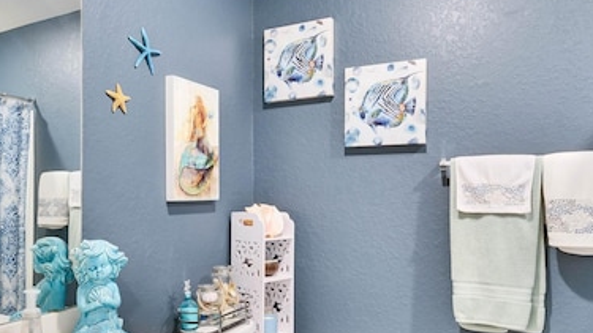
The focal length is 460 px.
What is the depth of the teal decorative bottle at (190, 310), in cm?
166.8
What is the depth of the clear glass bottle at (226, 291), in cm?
186.4
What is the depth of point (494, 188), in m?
1.673
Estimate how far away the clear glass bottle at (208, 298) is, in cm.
176.6
